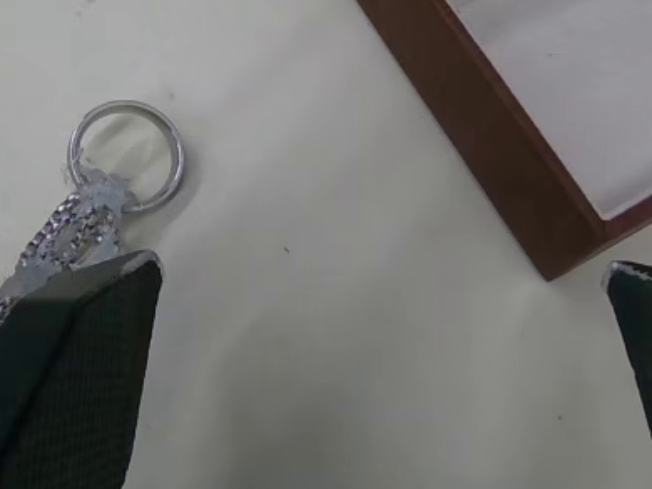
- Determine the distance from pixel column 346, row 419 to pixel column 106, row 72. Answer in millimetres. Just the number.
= 90
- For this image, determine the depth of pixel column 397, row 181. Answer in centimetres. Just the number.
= 13.9
